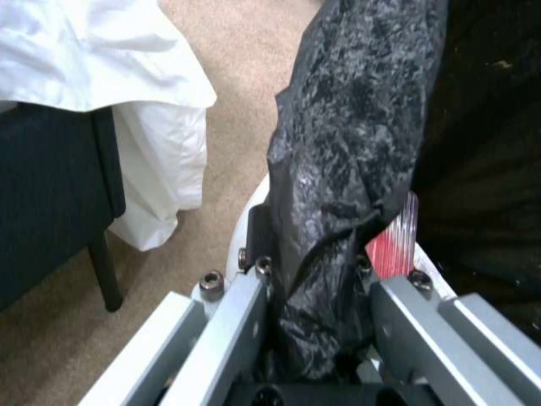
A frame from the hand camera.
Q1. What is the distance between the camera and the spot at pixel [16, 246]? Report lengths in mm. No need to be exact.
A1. 236

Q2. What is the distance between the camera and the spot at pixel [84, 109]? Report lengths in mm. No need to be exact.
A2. 209

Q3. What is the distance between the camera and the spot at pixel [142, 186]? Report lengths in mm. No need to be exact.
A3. 411

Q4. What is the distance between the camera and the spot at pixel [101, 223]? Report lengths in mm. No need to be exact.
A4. 311

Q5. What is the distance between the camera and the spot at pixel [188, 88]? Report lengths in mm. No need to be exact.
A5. 253

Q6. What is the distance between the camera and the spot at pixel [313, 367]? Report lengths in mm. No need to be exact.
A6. 82

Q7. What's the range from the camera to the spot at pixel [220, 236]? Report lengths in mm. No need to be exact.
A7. 577

